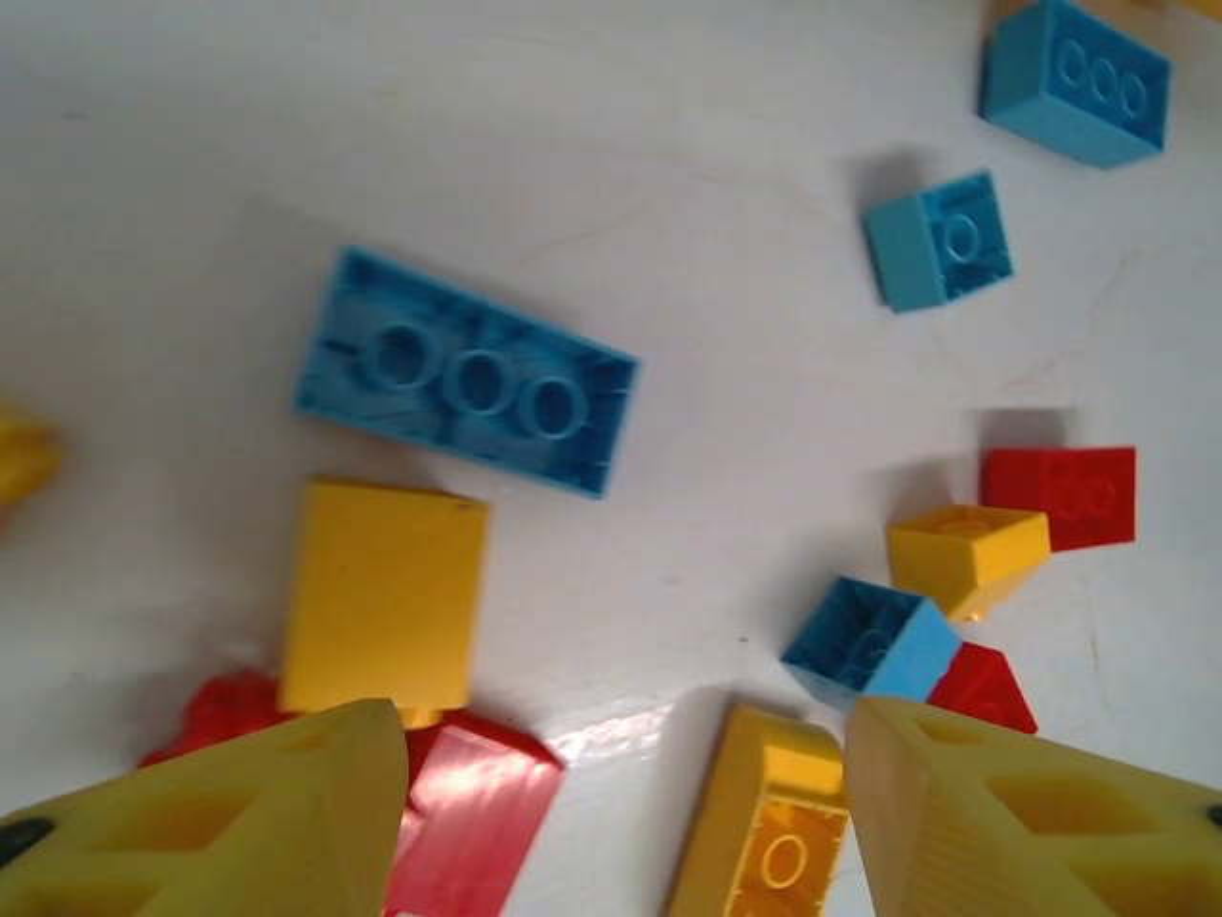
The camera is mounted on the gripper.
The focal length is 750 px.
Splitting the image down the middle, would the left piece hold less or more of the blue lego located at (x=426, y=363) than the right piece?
more
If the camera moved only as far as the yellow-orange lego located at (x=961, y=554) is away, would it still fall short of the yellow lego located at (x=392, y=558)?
no
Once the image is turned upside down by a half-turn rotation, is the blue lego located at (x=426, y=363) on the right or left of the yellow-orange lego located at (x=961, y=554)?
right
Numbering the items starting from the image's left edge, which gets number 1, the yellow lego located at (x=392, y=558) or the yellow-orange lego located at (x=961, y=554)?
the yellow lego
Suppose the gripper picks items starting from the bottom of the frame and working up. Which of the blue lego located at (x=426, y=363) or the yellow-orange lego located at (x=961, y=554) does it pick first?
the yellow-orange lego
